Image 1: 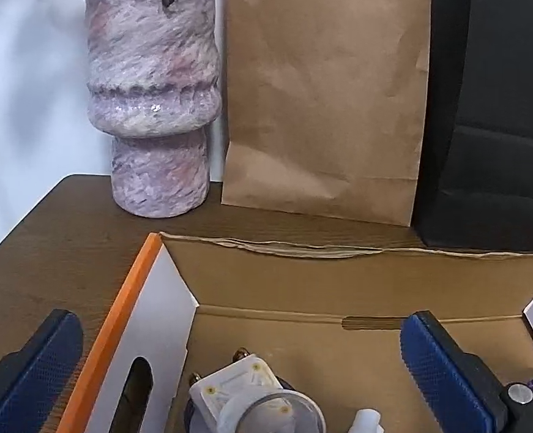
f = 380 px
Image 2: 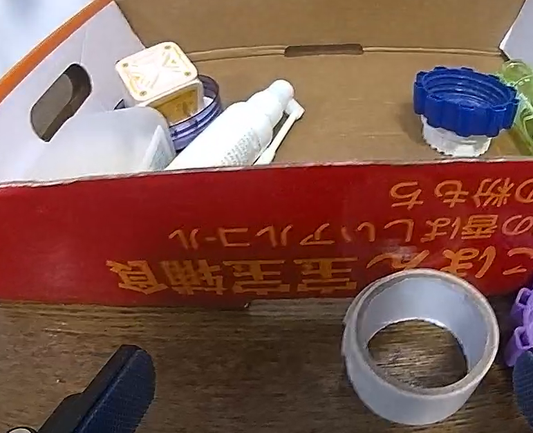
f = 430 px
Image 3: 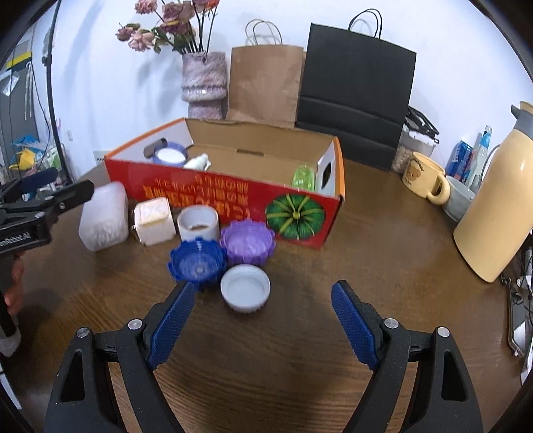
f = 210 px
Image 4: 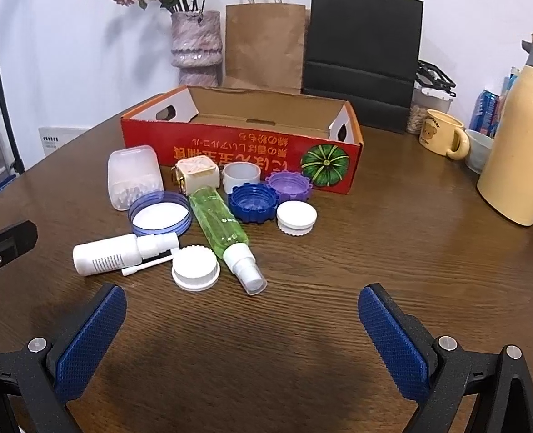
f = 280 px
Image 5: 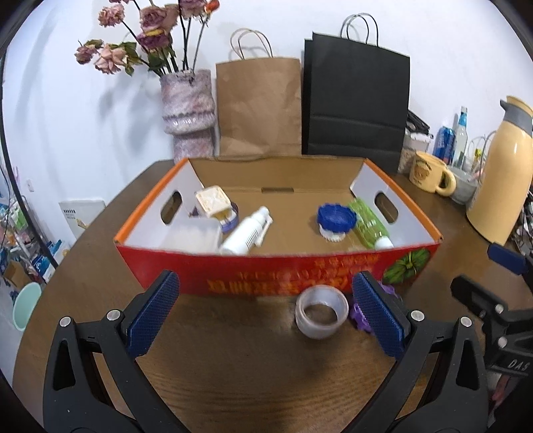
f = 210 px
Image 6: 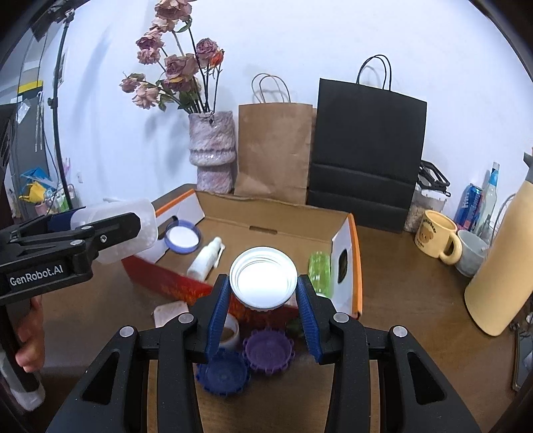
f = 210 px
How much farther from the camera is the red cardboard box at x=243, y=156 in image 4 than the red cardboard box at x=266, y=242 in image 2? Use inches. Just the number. 8.5
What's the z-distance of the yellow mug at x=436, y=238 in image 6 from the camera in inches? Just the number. 12.6
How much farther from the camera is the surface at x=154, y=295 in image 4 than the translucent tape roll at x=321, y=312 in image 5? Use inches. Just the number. 1.3
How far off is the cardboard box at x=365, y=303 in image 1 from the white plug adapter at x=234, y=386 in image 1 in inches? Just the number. 4.9
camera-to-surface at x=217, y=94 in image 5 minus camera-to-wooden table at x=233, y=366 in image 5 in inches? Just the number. 12.1
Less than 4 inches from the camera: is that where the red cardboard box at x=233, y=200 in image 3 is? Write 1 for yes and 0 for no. 0
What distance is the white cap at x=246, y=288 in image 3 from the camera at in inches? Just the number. 6.3
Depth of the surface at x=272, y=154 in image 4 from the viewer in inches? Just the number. 13.0
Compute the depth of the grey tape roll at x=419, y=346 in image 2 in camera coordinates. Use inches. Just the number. 5.3
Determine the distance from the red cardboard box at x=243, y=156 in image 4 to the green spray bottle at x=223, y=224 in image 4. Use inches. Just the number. 5.0
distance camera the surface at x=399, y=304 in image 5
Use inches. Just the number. 2.7
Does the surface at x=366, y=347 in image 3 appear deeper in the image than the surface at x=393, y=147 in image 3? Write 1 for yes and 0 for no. 0
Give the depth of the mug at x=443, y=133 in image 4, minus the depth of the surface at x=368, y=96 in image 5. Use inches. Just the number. 4.7
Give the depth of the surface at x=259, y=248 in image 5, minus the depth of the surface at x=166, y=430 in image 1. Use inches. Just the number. 2.6
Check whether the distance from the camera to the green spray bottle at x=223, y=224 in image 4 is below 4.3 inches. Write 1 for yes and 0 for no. 0
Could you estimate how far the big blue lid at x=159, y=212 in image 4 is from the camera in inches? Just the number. 11.2
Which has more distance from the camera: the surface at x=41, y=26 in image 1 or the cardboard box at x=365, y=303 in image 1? surface at x=41, y=26 in image 1
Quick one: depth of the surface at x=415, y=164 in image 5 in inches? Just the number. 15.8
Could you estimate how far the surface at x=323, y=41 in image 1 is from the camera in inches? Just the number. 12.6
